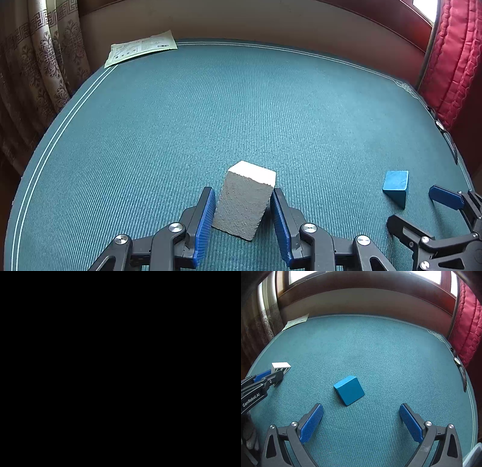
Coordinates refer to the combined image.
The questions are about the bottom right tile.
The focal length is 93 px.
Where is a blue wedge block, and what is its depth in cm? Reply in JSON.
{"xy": [349, 390], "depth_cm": 11.4}
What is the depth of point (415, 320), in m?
0.312
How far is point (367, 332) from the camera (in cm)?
21.6
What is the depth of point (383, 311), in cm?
32.2
